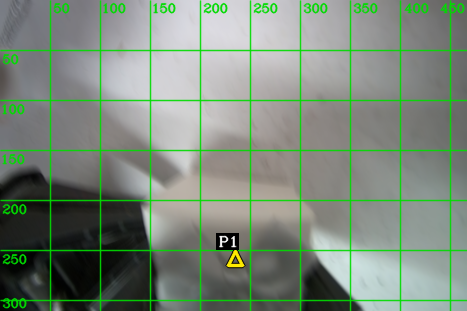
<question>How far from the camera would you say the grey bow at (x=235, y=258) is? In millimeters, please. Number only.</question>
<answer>74</answer>
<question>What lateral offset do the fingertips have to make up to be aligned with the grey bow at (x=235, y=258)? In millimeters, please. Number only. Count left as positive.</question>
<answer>-2</answer>
